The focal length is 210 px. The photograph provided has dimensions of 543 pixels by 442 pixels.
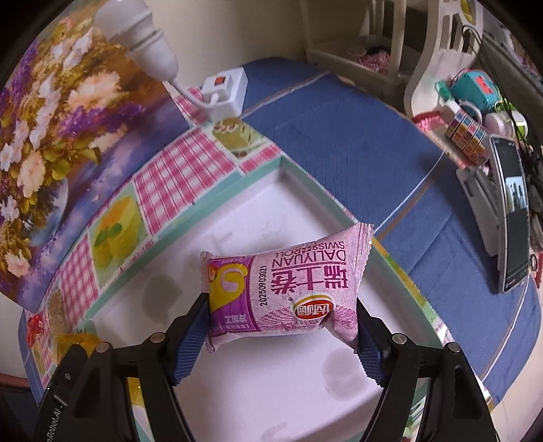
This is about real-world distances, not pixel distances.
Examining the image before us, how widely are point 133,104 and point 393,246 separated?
0.35 metres

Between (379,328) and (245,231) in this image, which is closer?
(379,328)

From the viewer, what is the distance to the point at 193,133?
0.25 m

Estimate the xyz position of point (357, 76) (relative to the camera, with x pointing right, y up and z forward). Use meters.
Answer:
(0.151, 0.297, 0.271)

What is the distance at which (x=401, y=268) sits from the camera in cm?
15.3

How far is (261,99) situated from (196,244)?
8.87 inches

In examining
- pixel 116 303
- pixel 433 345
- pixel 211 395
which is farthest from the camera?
pixel 116 303

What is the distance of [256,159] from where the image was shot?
21.2 cm

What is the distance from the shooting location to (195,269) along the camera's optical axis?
0.593 feet

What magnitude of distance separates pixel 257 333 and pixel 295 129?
0.719 ft

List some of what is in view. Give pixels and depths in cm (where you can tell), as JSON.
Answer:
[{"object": "purple Swiss-roll packet", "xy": [284, 296], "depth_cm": 8.7}, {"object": "phone", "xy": [514, 217]}]

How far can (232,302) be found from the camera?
0.312 ft

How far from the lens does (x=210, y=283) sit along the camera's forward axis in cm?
10.7

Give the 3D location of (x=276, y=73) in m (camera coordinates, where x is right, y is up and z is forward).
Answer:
(0.003, 0.288, 0.279)

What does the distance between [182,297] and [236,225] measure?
8.4cm

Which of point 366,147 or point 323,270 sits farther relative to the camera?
point 366,147

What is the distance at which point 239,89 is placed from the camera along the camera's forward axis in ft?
0.79

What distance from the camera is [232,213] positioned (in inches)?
7.60
